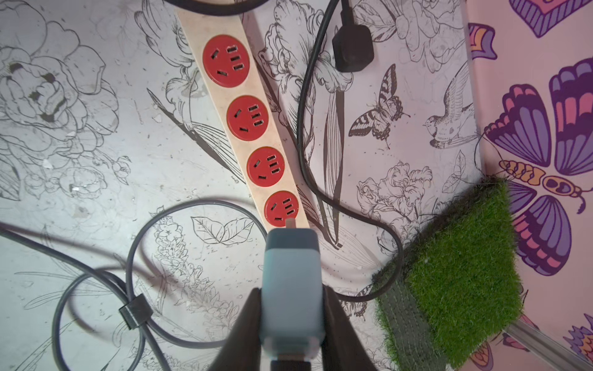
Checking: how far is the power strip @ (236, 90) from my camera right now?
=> Roughly 179 mm
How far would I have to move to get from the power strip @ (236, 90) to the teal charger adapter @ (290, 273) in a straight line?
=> Roughly 149 mm
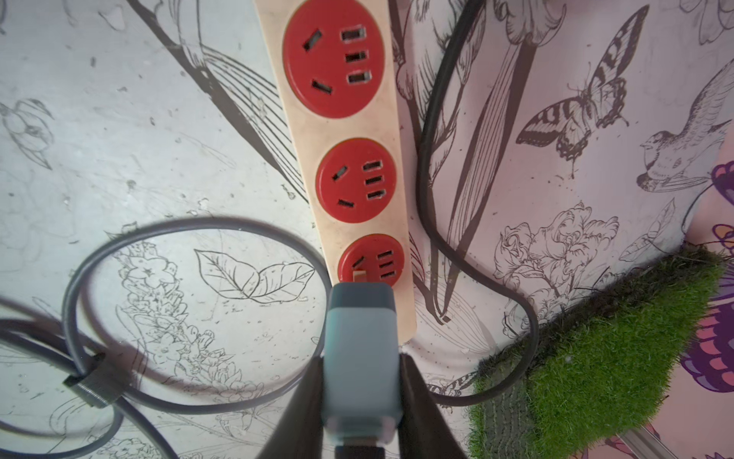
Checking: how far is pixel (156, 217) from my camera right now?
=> Roughly 127 mm
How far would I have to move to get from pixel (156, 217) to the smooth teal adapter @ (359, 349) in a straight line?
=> Roughly 116 mm
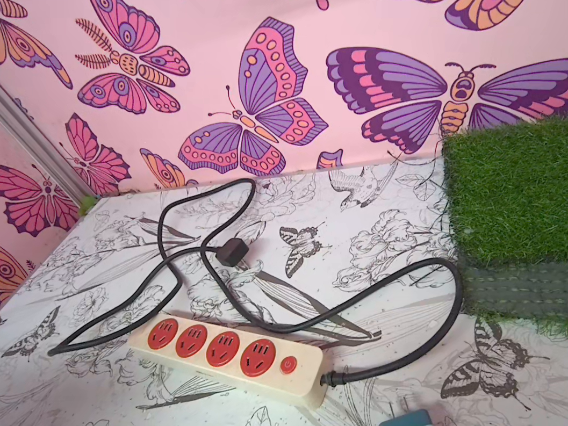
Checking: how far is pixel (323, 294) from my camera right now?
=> Roughly 411 mm
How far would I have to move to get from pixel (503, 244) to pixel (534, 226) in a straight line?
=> Roughly 37 mm
